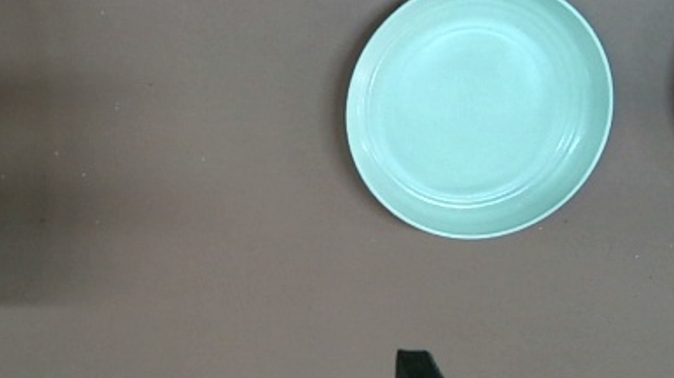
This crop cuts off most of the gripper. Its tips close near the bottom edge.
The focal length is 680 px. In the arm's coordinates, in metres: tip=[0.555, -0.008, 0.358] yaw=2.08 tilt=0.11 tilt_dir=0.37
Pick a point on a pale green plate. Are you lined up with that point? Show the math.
Pale green plate: pixel (478, 105)
Where the gripper would land: (236, 98)
Error right in the image ≈ 0.185 m
Error up in the image ≈ -0.007 m
Image right, in the arm's axes = (cos(yaw), sin(yaw)) = (cos(2.08), sin(2.08)) = (-0.487, 0.873)
Image up, in the arm's axes = (-sin(yaw), cos(yaw)) = (-0.873, -0.487)
Move = error right × image right + error up × image up = 0.185 × (-0.487, 0.873) + (-0.007) × (-0.873, -0.487) = (-0.084, 0.165) m
Goal = tip + move = (0.555, -0.008) + (-0.084, 0.165) = (0.471, 0.157) m
Distance to move = √((-0.084)² + 0.165²) = 0.185 m
Lined up (within 0.02 m)? 0.185 ≥ 0.02, so no
